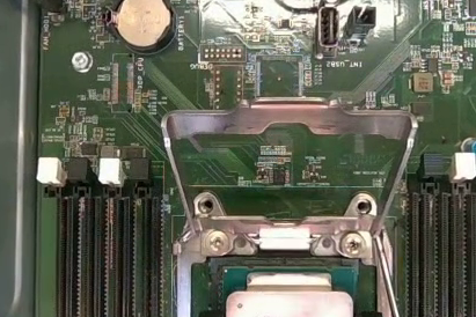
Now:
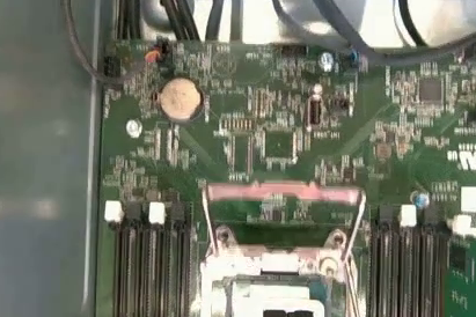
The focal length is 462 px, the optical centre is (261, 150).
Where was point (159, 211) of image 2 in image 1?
[113, 168]
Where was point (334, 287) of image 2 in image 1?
[361, 272]
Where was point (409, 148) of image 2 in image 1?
[457, 80]
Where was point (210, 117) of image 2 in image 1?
[185, 45]
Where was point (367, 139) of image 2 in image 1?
[400, 69]
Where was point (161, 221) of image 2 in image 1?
[116, 182]
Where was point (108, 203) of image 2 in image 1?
[42, 159]
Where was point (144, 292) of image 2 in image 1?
[99, 284]
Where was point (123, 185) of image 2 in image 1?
[69, 141]
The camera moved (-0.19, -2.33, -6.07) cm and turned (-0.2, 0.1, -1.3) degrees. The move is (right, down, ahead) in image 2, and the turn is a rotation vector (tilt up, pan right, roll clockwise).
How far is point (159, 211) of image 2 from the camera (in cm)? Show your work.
Same point in image 1: (113, 168)
Lens distortion: small
Without the rotation = (113, 168) rotated by (0.2, -0.1, 1.3) degrees = (112, 163)
Parallax in y = 163 - 211 = -48 px
Pixels from centre = 163 - 150 = 13 px
Depth = (focal length * move down - pixels from centre * move ahead) / parallax = (462 * (-2.33) - 13 * (-6.07)) / (-48) = (-1076.46 - (-78.91)) / (-48) = -997.55 / (-48) = 20.8 cm
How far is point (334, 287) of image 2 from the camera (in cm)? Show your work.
Same point in image 1: (361, 272)
Lens distortion: small
Without the rotation = (361, 272) rotated by (0.2, -0.1, 1.3) degrees = (357, 272)
Parallax in x = 357 - 334 = 23 px
Pixels from centre = 357 - 261 = 96 px
Depth = (focal length * move right - pixels from centre * move ahead) / parallax = (462 * (-0.19) - 96 * (-6.07)) / 23 = (-87.78 - (-582.72)) / 23 = 494.94 / 23 = 21.5 cm
